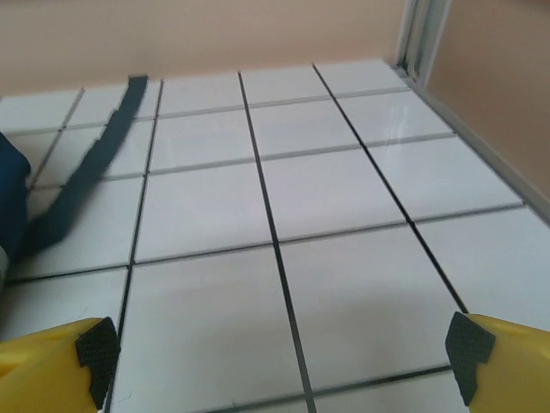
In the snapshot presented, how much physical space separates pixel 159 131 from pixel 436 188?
0.887 feet

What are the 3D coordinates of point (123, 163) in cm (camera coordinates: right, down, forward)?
(-14.0, -4.3, 31.3)

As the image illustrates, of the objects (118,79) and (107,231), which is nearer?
(107,231)

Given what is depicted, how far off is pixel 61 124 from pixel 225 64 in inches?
8.53

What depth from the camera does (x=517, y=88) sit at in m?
0.336

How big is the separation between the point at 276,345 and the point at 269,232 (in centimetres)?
8.3

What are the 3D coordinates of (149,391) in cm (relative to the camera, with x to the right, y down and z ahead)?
(-6.4, 9.3, 17.2)

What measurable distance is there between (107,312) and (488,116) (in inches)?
16.25

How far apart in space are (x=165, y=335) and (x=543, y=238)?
257mm

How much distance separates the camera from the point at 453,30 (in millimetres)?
426

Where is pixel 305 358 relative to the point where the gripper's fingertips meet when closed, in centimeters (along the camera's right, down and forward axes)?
(1.4, 4.5, 8.8)

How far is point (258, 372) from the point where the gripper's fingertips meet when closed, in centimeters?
9.9

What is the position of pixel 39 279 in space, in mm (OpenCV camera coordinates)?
(-157, 46, 224)

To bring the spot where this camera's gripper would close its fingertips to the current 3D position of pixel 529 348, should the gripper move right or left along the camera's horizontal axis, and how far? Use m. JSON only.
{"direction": "right", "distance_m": 0.050}

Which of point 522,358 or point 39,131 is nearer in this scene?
point 522,358

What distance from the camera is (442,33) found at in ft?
1.467

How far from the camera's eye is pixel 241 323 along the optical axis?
7.77 inches

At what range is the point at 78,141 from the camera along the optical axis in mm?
344

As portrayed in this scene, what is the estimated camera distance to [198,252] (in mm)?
236

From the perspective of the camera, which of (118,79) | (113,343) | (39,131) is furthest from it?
(118,79)

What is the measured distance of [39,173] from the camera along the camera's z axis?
0.308 metres

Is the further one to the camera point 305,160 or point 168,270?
point 305,160

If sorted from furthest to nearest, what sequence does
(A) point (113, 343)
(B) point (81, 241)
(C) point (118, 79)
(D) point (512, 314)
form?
(C) point (118, 79), (B) point (81, 241), (D) point (512, 314), (A) point (113, 343)

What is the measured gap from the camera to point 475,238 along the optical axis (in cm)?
23.5

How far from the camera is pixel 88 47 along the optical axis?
16.62 inches

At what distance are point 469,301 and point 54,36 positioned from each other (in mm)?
511

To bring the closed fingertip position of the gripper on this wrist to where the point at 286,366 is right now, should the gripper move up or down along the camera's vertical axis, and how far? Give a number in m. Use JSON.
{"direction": "down", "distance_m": 0.048}
